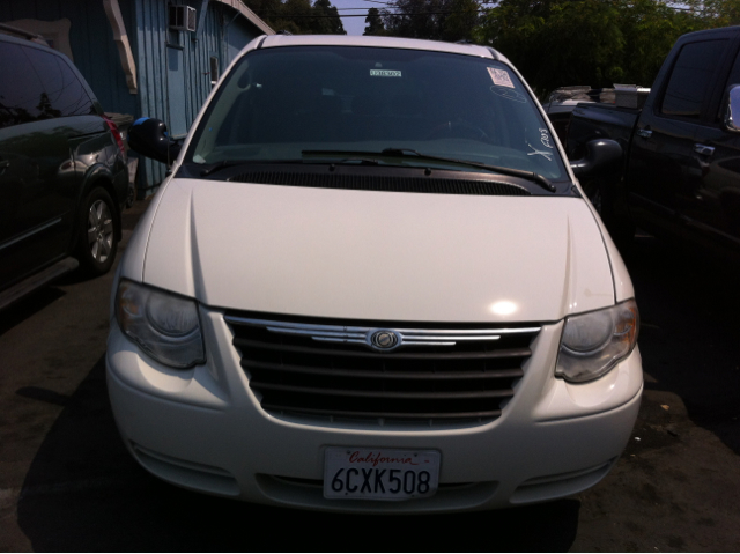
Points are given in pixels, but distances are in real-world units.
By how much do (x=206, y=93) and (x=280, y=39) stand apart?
1039 cm

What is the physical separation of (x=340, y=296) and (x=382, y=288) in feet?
0.45

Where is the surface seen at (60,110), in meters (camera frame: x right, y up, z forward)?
(-2.21, 1.19, 5.34)

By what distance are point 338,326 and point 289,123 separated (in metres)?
1.50

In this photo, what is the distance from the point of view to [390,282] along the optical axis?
7.88 feet

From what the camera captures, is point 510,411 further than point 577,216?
No

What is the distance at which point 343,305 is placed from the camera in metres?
2.32

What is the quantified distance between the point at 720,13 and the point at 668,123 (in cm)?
2592

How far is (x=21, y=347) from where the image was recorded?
4.46m

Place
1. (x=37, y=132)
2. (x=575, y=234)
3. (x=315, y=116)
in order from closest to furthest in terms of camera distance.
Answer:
(x=575, y=234) → (x=315, y=116) → (x=37, y=132)

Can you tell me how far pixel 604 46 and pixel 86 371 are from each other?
1833cm

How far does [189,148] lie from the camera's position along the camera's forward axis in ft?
11.0

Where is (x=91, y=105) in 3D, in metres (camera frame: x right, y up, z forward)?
(-2.22, 1.37, 5.97)

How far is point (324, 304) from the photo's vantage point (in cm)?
232

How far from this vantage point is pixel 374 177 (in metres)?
3.05

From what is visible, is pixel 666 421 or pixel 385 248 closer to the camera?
pixel 385 248

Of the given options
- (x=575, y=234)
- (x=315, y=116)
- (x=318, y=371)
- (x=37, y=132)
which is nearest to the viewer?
(x=318, y=371)

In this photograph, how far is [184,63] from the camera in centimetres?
1201

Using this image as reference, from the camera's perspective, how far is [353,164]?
318cm

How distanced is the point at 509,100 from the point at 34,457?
2763 mm

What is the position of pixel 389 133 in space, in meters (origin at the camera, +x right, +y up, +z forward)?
(0.09, 0.66, 3.44)

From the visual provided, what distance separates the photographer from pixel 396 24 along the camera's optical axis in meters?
76.1

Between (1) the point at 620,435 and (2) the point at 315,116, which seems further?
(2) the point at 315,116
